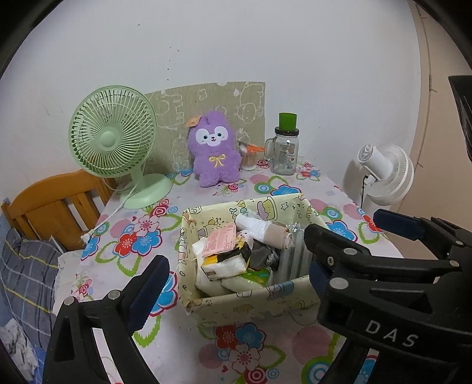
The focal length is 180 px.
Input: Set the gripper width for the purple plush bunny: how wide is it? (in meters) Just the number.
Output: 0.12
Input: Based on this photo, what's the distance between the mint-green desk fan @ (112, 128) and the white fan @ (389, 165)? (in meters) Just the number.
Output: 0.93
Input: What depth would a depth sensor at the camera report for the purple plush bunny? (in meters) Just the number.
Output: 0.47
